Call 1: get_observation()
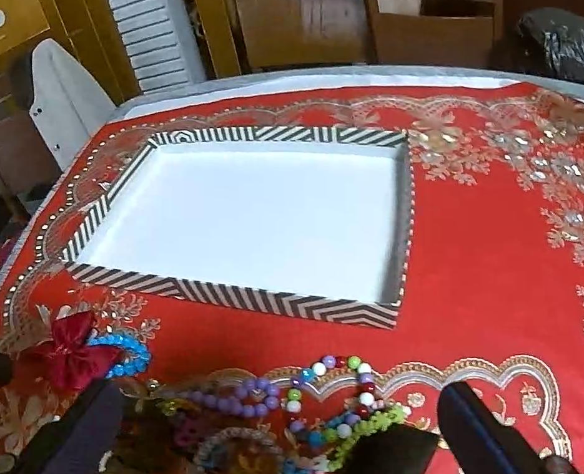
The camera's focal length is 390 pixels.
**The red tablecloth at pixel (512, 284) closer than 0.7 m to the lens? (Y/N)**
Y.

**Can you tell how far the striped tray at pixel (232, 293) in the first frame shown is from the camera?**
About 0.293 m.

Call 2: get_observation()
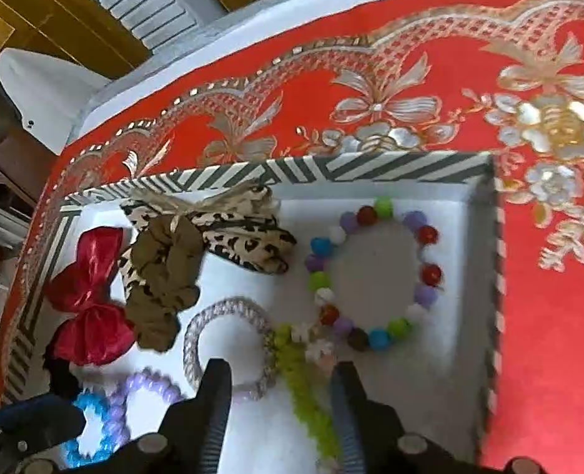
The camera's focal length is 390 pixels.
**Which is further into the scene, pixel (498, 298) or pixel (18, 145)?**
Pixel (18, 145).

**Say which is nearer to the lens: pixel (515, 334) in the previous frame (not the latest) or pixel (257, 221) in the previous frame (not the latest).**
Pixel (515, 334) in the previous frame (not the latest).

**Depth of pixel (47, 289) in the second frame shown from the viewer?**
About 0.257 m.

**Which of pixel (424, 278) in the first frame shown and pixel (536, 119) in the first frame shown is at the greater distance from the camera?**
Pixel (536, 119) in the first frame shown.

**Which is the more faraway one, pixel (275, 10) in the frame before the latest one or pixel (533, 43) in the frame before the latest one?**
Pixel (275, 10) in the frame before the latest one.

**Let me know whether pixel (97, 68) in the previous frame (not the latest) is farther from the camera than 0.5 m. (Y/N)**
Y.

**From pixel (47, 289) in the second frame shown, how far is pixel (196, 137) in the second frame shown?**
About 0.173 m.

